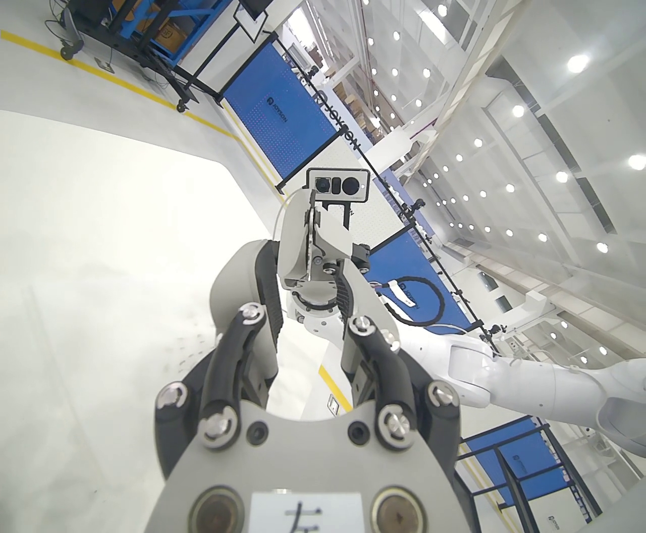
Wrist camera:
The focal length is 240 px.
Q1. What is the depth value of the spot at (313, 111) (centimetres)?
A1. roughly 286.7 cm

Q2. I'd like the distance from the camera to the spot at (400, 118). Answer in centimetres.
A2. roughly 698.9 cm

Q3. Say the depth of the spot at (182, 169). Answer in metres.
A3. roughly 0.507 m

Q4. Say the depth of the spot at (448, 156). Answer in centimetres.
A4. roughly 663.0 cm

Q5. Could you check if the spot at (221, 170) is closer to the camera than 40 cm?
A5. no

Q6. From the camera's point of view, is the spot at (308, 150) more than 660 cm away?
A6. no

